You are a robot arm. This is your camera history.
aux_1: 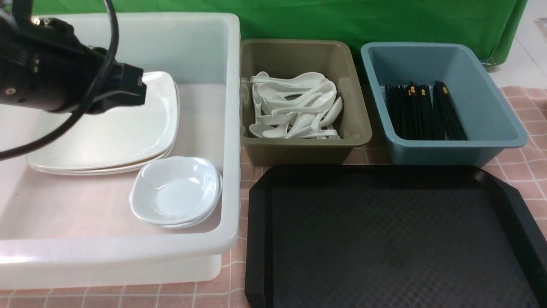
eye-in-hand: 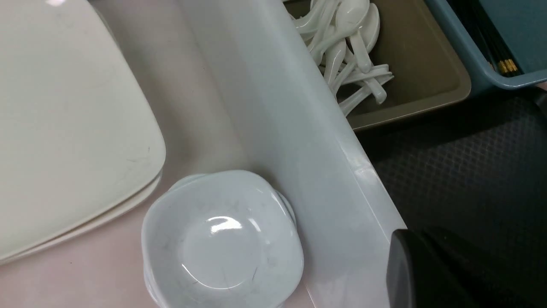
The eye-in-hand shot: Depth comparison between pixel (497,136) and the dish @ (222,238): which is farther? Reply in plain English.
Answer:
pixel (497,136)
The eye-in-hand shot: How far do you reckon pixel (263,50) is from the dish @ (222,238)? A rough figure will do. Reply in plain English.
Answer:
17cm or so.
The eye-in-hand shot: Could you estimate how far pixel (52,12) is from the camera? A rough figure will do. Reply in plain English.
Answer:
39cm from the camera.
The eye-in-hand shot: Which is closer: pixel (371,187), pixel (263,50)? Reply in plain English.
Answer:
The closer one is pixel (371,187).
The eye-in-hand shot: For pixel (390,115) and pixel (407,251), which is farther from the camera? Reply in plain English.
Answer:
Probably pixel (390,115).
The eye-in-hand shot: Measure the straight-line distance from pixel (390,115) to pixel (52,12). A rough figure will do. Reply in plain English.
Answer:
Straight line: 35cm.
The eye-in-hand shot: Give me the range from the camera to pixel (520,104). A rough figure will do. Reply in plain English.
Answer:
Looks like 55cm.
